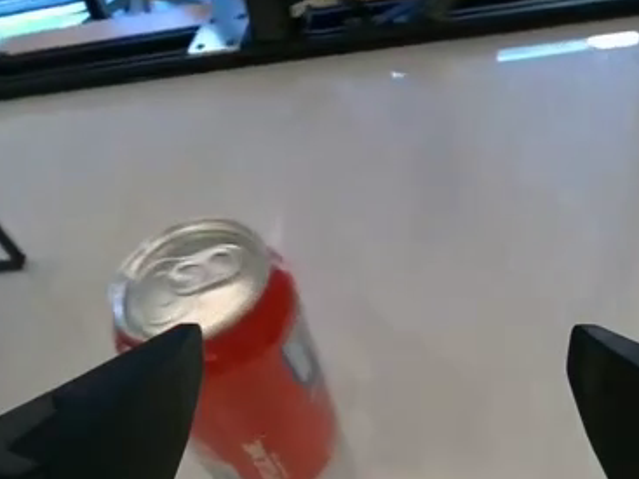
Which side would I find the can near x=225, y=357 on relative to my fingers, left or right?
left
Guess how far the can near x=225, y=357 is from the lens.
about 172 mm
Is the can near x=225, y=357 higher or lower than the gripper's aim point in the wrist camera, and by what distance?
33 mm down
